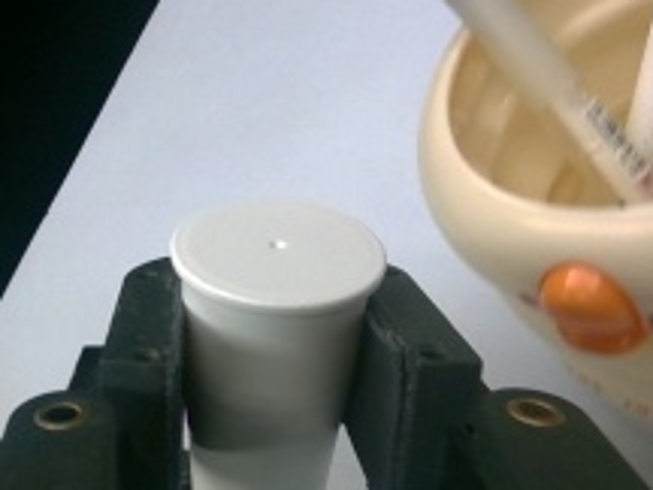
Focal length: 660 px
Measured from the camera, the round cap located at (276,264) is 89 millimeters away.
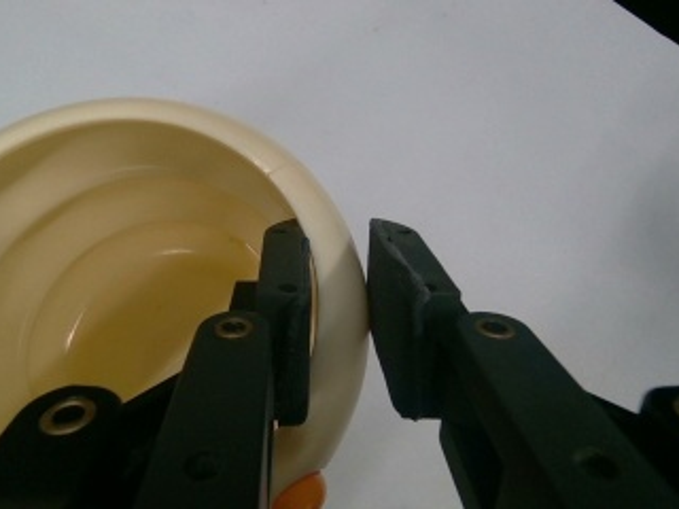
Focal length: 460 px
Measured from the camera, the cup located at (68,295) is 149 millimeters away.
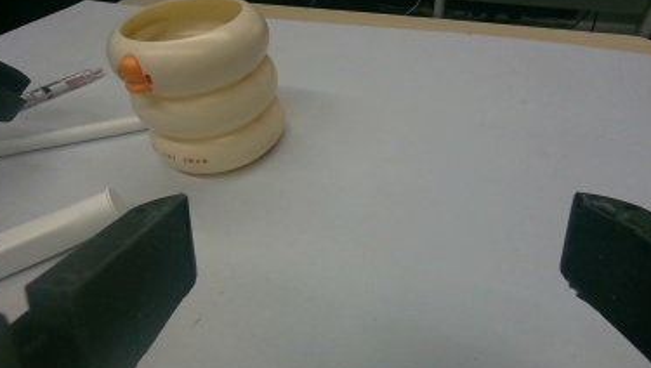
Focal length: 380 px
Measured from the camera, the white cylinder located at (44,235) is 229 millimeters away.
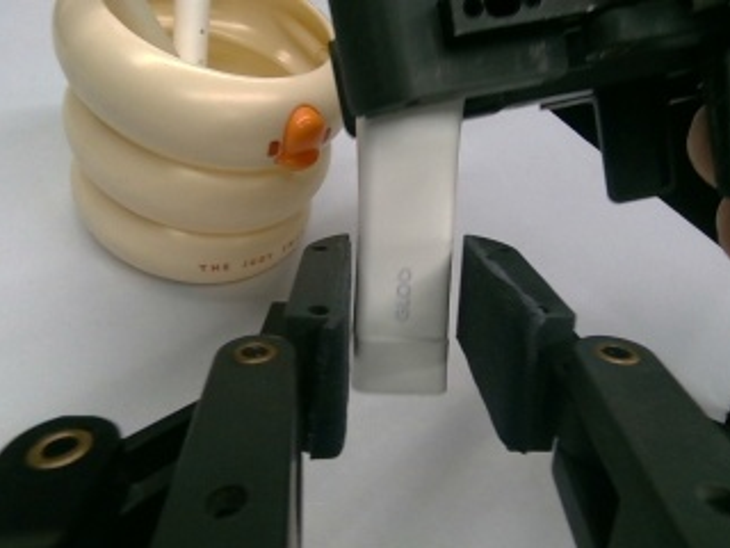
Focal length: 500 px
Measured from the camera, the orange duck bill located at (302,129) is 159 millimeters away.
